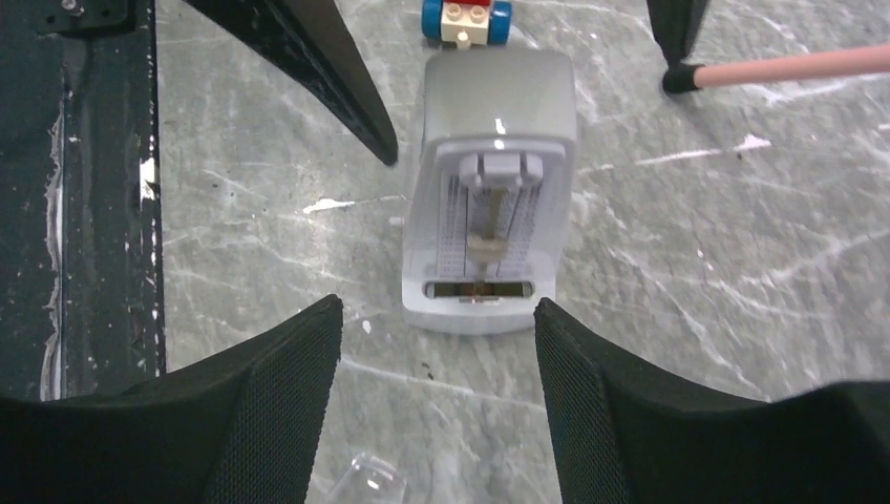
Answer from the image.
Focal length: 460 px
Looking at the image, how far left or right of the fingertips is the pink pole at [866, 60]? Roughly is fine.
20 cm right.

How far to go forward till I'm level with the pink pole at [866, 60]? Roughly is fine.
13 cm.

